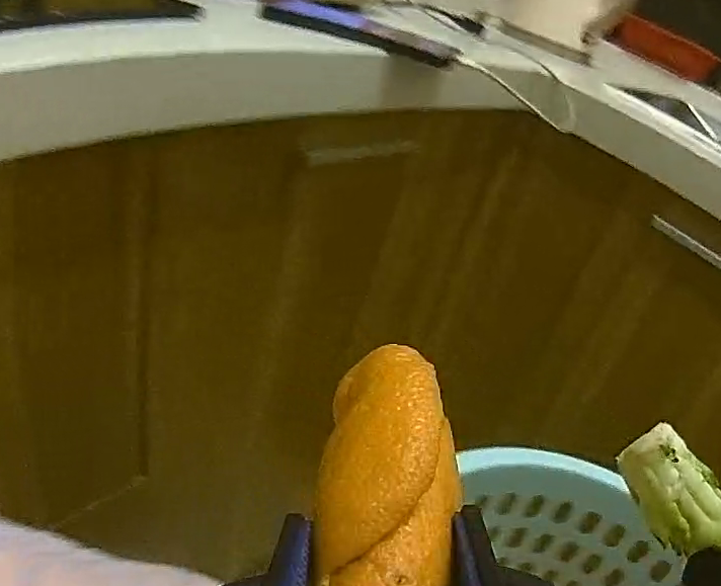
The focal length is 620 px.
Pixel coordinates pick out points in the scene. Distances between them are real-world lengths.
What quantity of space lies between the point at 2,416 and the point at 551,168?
0.598 m

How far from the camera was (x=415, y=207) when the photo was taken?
646mm

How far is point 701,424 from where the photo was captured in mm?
617

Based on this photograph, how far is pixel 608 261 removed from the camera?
660 mm

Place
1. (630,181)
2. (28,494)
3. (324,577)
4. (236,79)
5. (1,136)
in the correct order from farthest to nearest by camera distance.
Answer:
1. (630,181)
2. (28,494)
3. (236,79)
4. (1,136)
5. (324,577)

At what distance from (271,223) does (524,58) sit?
375 mm

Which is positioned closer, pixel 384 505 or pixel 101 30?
pixel 384 505

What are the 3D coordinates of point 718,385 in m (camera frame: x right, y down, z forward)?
(0.391, 0.091, 0.596)

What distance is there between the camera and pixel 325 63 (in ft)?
1.373

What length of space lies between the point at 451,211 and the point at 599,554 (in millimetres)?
432

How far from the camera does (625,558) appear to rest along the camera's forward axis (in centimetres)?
36.1

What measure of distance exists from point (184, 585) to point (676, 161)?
57.5 cm

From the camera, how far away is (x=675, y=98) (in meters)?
0.935

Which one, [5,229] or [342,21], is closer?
[5,229]

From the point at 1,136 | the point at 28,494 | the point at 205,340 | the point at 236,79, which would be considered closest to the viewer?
the point at 1,136

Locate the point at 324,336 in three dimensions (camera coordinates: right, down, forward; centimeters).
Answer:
(-3.8, 4.5, 65.2)

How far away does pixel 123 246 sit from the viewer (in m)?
0.393

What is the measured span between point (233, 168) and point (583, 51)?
69.4cm

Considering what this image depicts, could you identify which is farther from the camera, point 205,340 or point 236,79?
point 205,340

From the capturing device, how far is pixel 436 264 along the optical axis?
0.755 metres

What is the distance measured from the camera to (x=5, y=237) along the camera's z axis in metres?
0.318

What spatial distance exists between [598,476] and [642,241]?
351mm

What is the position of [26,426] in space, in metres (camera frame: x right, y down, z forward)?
(-0.243, 0.089, 0.398)
